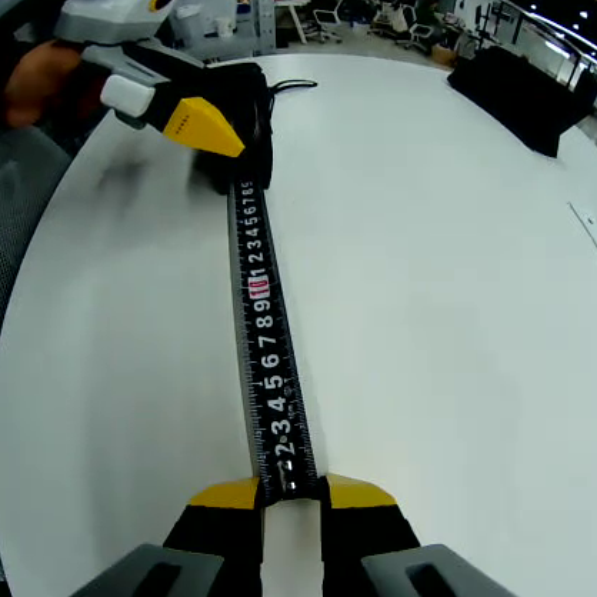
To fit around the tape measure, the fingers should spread 1 inch.
